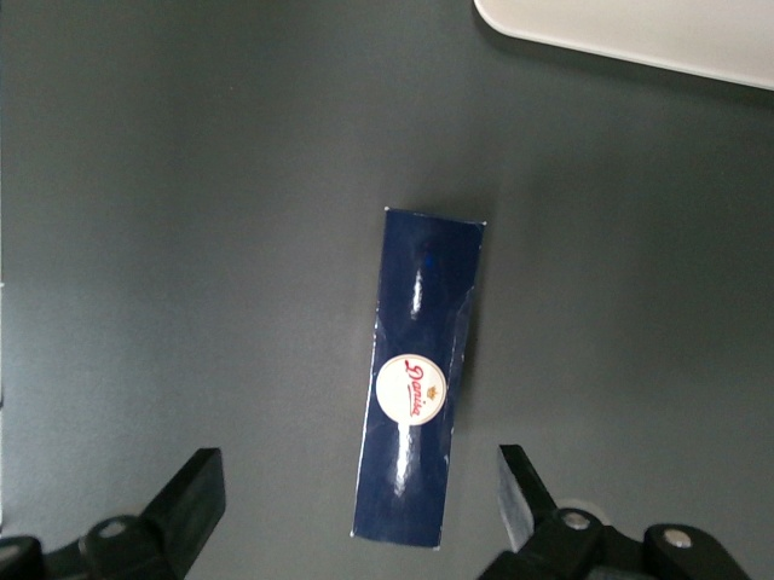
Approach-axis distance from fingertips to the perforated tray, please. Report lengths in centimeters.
Perforated tray not found
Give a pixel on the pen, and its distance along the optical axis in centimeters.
Not visible
Along the gripper's pointing direction, would the cookie box at (x=419, y=376) lie beyond a 8 cm advance? Write 1 for yes and 0 for no.
0
